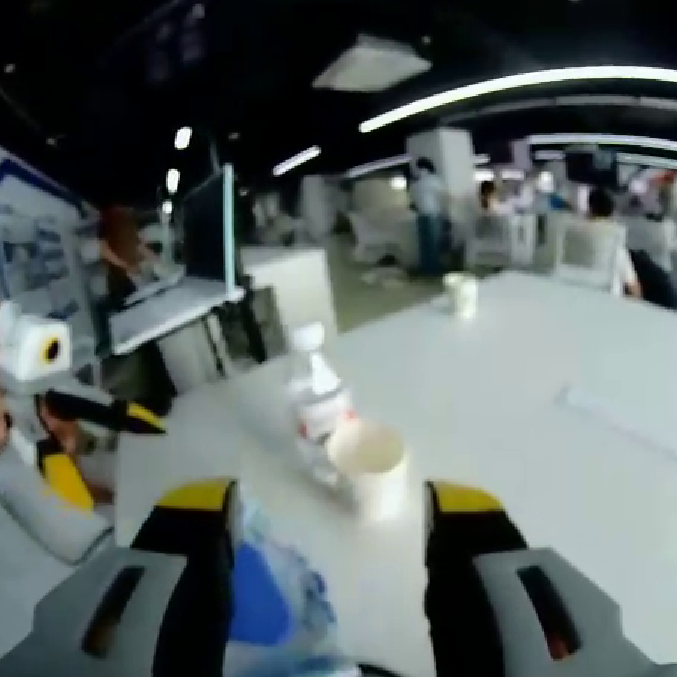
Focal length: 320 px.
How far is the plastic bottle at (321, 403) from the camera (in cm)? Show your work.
Actual span ≈ 5.1 cm
Edges: (294, 409), (350, 398)
Apparent span = √((350 - 294)² + (409 - 398)²) = 57 px
Distance = focal length × actual span / apparent span = 320 × 5.1 / 57 = 28.6 cm
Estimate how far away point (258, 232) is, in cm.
443.5
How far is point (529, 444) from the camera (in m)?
0.300
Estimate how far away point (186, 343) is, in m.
1.720
